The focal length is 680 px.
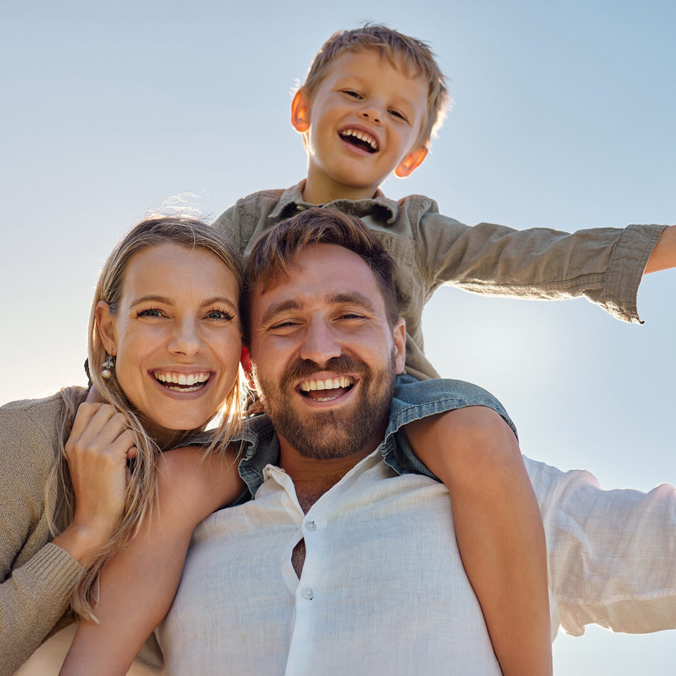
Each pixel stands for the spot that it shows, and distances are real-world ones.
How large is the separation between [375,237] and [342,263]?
0.92ft

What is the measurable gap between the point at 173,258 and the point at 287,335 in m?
0.54

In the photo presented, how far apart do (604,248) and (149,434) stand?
2.06m

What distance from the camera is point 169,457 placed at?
255cm

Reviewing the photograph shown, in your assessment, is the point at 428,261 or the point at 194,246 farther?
the point at 428,261

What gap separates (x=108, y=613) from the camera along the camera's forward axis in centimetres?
215

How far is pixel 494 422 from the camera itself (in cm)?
227

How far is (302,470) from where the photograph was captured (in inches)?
109

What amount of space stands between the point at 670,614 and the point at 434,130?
9.32ft

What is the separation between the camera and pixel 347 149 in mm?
3441

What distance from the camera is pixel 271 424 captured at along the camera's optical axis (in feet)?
9.77

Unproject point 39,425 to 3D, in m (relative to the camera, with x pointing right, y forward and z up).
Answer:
(-1.05, 2.41, -0.31)

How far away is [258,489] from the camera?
8.55ft

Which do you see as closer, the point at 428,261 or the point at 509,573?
the point at 509,573

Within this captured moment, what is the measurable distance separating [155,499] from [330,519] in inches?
24.2

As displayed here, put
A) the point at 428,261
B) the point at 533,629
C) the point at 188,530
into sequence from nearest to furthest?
the point at 533,629 < the point at 188,530 < the point at 428,261

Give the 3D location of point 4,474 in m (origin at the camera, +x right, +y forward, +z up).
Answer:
(-1.09, 2.23, -0.44)

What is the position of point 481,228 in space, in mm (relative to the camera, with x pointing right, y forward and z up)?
(700, 3336, 535)

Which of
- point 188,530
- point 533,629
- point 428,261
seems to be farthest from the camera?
point 428,261

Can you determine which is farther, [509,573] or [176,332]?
[176,332]

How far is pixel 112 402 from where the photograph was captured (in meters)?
2.60

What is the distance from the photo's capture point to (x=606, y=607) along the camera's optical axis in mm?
2363

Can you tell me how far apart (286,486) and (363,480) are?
28cm
